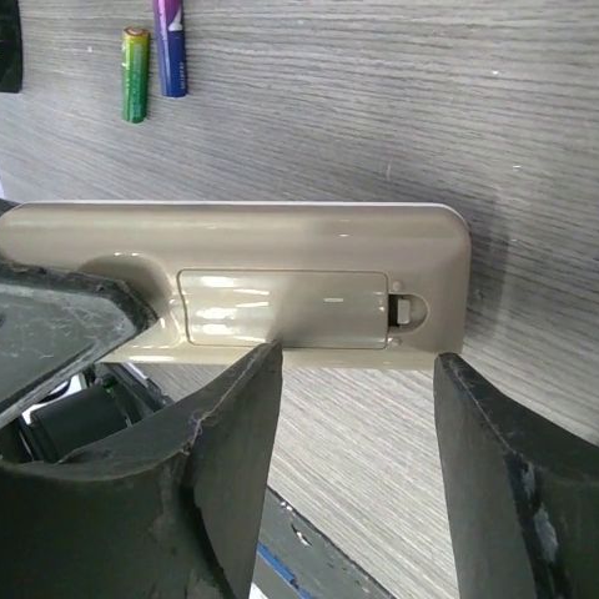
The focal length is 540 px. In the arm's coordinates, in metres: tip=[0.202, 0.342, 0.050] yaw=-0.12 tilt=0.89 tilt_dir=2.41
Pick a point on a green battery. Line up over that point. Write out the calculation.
Green battery: at (136, 36)
Going straight down, the gripper lands at: (356, 361)
Gap right in the image ~ -0.160 m
Gap up in the image ~ 0.087 m
Image right, in the arm's axes = (cos(yaw), sin(yaw)) = (cos(-0.12), sin(-0.12)) = (0.993, -0.120)
Image up, in the arm's axes = (-sin(yaw), cos(yaw)) = (0.120, 0.993)
Move = gap right * image right + gap up * image up = -0.160 * (0.993, -0.120) + 0.087 * (0.120, 0.993) = (-0.148, 0.106) m
Goal = tip + move = (0.202, 0.342) + (-0.148, 0.106) = (0.054, 0.448) m
Distance to move = sqrt((-0.148)**2 + 0.106**2) = 0.182 m
Lined up before the move (within 0.02 m)? 0.182 >= 0.02, so no
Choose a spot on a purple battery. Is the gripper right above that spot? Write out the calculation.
Purple battery: at (170, 40)
Going straight down, the gripper lands at: (356, 361)
Gap right in the image ~ -0.130 m
Gap up in the image ~ 0.084 m
Image right, in the arm's axes = (cos(yaw), sin(yaw)) = (cos(-0.12), sin(-0.12)) = (0.993, -0.120)
Image up, in the arm's axes = (-sin(yaw), cos(yaw)) = (0.120, 0.993)
Move = gap right * image right + gap up * image up = -0.130 * (0.993, -0.120) + 0.084 * (0.120, 0.993) = (-0.119, 0.099) m
Goal = tip + move = (0.202, 0.342) + (-0.119, 0.099) = (0.083, 0.441) m
Distance to move = sqrt((-0.119)**2 + 0.099**2) = 0.155 m
Lined up (within 0.02 m)? 0.155 >= 0.02, so no
